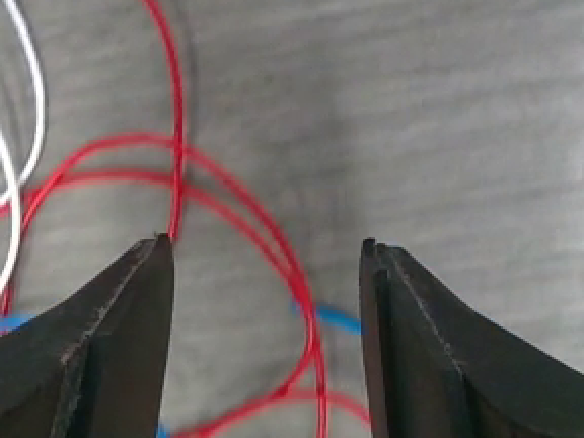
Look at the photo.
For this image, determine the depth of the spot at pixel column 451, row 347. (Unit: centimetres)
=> Somewhere near 9.4 centimetres.
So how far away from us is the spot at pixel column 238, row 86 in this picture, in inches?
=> I'd say 6.9 inches.
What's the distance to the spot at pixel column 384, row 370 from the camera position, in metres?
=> Approximately 0.134 metres.
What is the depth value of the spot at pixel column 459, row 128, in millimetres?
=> That's 173 millimetres.
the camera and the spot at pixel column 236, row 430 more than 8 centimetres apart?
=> yes
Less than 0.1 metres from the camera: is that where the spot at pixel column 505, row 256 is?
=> no
